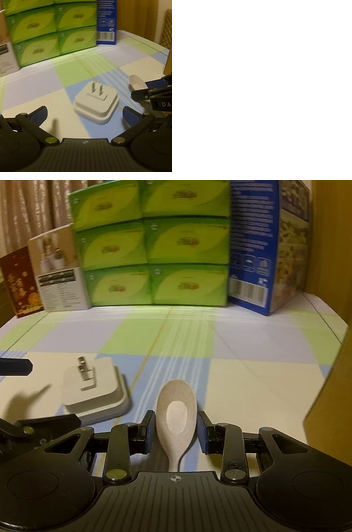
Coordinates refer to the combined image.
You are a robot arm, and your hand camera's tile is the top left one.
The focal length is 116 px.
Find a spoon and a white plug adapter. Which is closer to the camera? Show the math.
Spoon: at (136, 81), depth ≈ 22.2 cm
White plug adapter: at (96, 104), depth ≈ 16.5 cm
Compare the depths: 16.5 < 22.2
Closer: white plug adapter
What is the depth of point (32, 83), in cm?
25.7
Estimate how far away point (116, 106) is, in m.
0.19
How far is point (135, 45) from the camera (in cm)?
40.9
